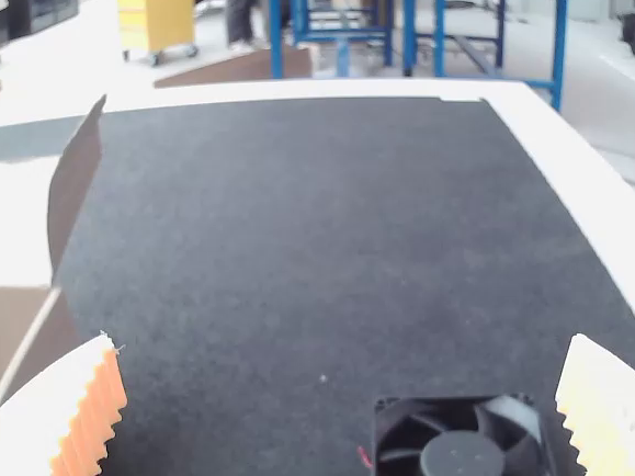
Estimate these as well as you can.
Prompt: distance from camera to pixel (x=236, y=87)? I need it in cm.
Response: 106.4 cm

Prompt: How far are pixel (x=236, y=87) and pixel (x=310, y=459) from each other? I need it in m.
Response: 0.853 m

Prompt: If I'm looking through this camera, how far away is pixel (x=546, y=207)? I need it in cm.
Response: 59.2 cm

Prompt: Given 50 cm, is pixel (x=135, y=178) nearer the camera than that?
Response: No

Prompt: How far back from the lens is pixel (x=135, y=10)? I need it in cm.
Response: 451.0 cm

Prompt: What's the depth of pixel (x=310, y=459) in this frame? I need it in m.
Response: 0.325 m

